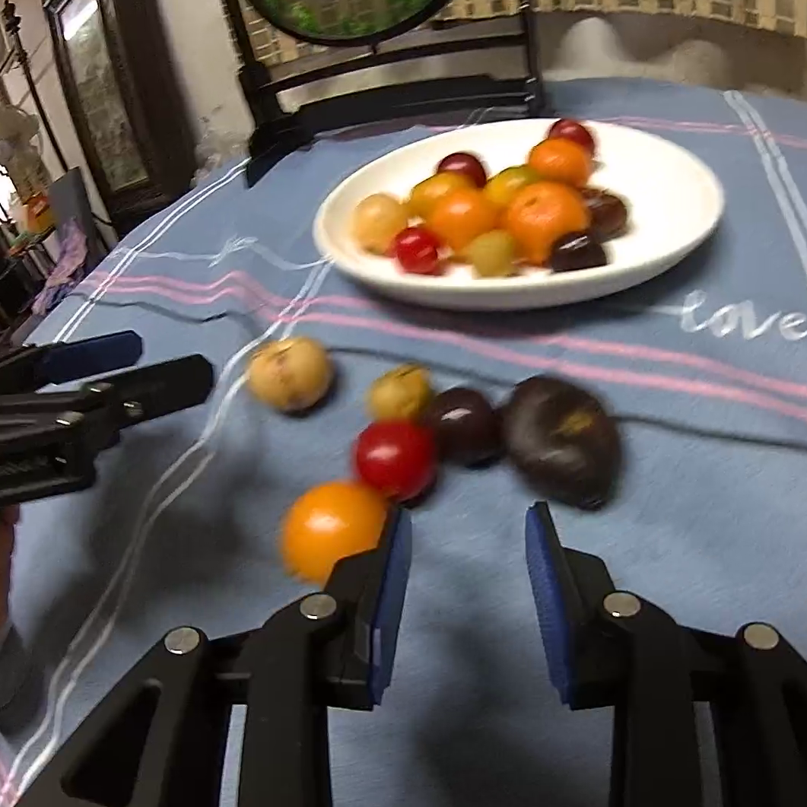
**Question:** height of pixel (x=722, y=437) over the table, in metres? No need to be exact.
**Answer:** Roughly 0.00m.

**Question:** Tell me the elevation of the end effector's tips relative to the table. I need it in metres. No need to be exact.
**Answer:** Roughly 0.03m.

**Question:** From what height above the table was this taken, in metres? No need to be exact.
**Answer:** Roughly 0.15m.

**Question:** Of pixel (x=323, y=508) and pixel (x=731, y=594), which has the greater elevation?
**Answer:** Pixel (x=323, y=508).

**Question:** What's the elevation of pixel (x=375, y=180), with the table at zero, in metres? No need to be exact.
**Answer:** Roughly 0.02m.

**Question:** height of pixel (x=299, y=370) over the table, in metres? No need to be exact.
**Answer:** Roughly 0.02m.

